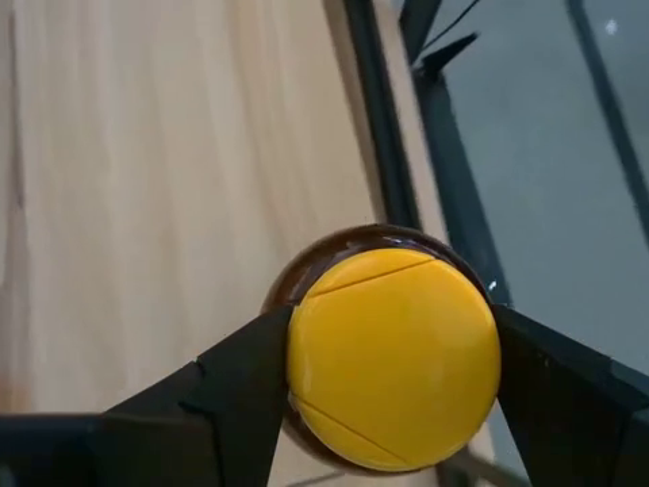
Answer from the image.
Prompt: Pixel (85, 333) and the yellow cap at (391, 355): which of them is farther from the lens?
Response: Pixel (85, 333), I'd say.

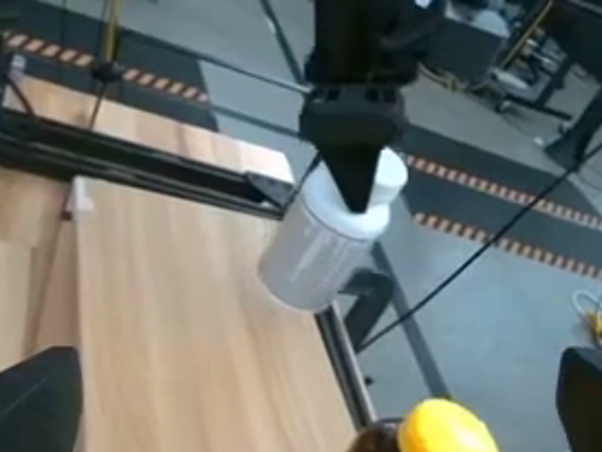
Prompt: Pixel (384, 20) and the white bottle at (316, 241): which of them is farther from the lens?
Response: The white bottle at (316, 241), I'd say.

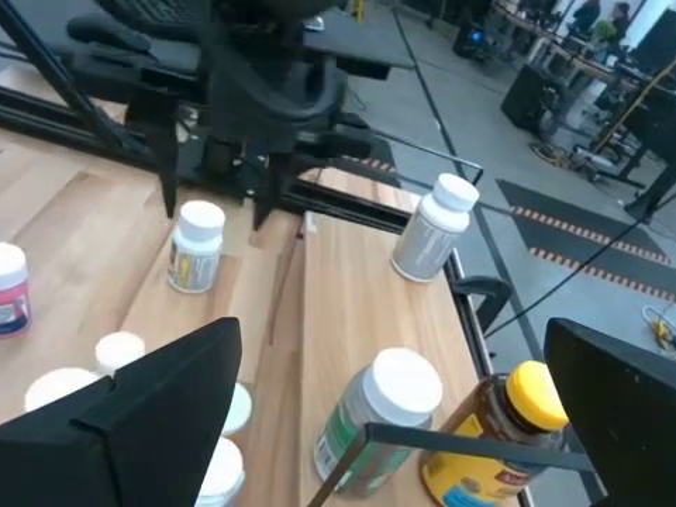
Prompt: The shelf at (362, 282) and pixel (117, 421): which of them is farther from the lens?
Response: The shelf at (362, 282), I'd say.

